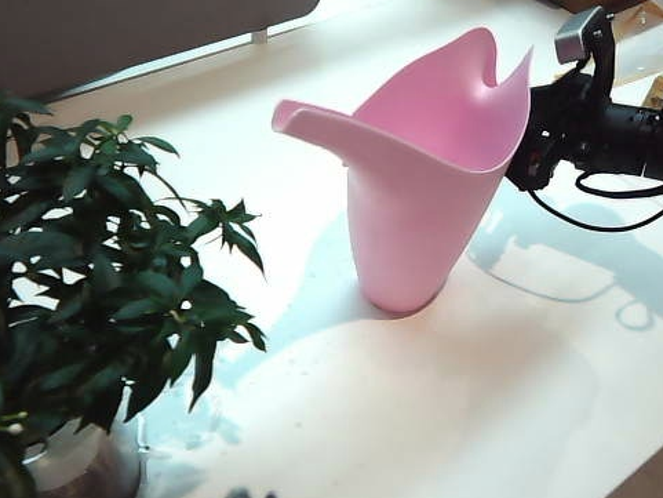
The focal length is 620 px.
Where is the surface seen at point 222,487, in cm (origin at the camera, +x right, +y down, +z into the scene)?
(-8.3, 18.1, 46.9)

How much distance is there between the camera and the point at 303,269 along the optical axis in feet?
2.04

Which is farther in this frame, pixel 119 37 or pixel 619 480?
pixel 119 37

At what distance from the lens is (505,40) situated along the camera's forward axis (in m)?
0.95

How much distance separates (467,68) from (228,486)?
1.264 ft

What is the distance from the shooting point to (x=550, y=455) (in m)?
0.50

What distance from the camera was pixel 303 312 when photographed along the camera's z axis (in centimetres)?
58.5

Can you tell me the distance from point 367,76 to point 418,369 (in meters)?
0.46

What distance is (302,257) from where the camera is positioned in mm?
632

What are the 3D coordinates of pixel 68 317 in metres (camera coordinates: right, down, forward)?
(-0.100, 0.026, 0.235)

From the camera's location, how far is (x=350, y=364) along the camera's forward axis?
549 mm

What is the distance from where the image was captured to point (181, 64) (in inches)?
33.80

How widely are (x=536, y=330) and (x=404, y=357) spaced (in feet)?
0.43

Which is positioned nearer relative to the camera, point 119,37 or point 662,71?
point 119,37

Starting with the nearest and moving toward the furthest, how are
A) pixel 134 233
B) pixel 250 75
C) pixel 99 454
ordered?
pixel 134 233 < pixel 99 454 < pixel 250 75

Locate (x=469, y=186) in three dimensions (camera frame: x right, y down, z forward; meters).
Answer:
(0.098, -0.044, 0.450)

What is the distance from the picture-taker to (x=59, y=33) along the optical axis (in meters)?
0.71

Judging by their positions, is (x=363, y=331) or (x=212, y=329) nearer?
(x=212, y=329)

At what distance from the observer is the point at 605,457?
506mm

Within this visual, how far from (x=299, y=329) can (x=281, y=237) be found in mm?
116

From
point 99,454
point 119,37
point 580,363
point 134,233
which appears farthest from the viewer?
point 119,37

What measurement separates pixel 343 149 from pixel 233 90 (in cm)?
46.8

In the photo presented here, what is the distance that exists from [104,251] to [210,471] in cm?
27.9
